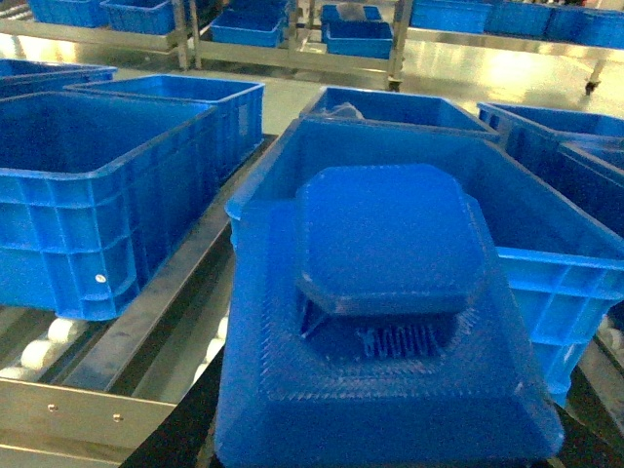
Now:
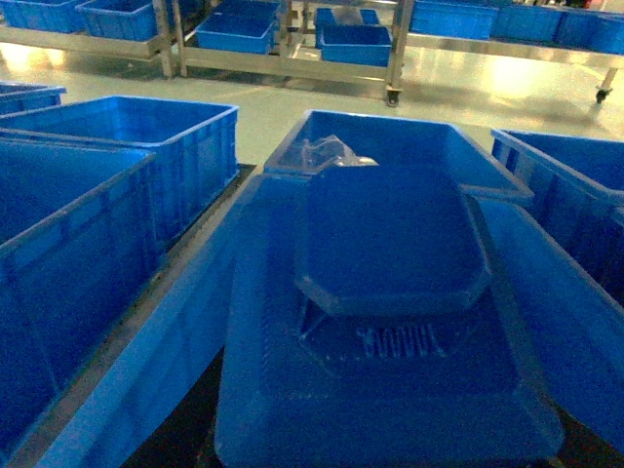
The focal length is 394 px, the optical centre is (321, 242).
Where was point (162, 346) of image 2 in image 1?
[266, 178]
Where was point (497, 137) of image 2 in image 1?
[482, 108]
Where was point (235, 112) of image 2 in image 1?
[262, 88]
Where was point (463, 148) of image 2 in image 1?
[453, 114]
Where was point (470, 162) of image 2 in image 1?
[457, 123]
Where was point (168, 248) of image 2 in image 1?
[220, 184]
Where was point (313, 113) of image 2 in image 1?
[328, 89]
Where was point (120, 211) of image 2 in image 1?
[198, 141]
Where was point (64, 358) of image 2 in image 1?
[170, 232]
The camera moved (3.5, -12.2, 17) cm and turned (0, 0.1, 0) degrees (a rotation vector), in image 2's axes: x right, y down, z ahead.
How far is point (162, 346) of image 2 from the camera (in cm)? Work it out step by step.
In image 1: (266, 178)
Lens distortion: small
Corrected for the turn = (266, 178) rotated by (0, -0.1, 0) degrees = (265, 178)
Disparity in y = 178 − 346 = -168 px
Pixels from centre = 178 − 242 = -64 px
Depth = (focal length × move down − pixels from centre × move ahead) / disparity = (394 × (-12.2) − (-64) × 17) / (-168) = (-4806.8 − (-1088)) / (-168) = -3718.8 / (-168) = 22.1 cm
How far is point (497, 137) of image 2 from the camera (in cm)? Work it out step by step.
In image 1: (482, 108)
Lens distortion: small
Corrected for the turn = (482, 108) rotated by (0, -0.1, 0) degrees = (481, 108)
Disparity in y = 108 − 137 = -29 px
Pixels from centre = 108 − 242 = -134 px
Depth = (focal length × move down − pixels from centre × move ahead) / disparity = (394 × (-12.2) − (-134) × 17) / (-29) = (-4806.8 − (-2278)) / (-29) = -2528.8 / (-29) = 87.2 cm
